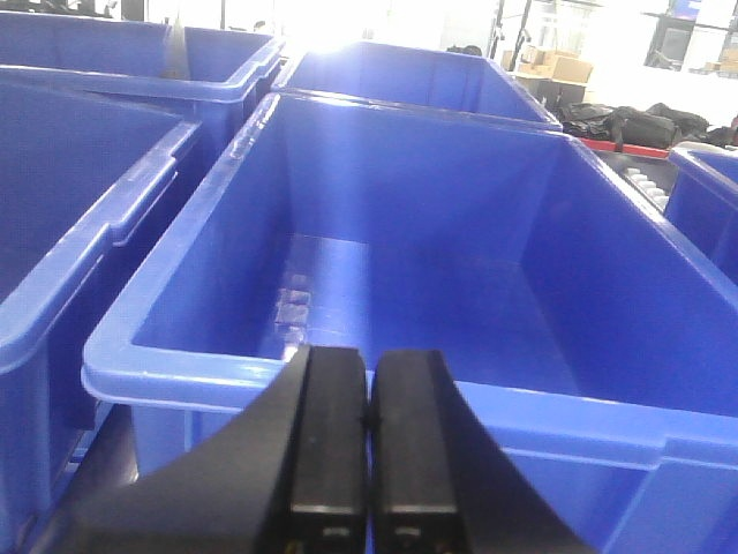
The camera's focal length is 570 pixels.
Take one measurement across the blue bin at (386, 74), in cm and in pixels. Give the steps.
Actual span ≈ 34.7 cm
Edges: (289, 61), (529, 95)
Span in the image = √((529 − 289)² + (95 − 61)²) = 242 px
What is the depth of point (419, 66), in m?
1.035
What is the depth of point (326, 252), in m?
0.669
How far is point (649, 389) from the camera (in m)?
0.413
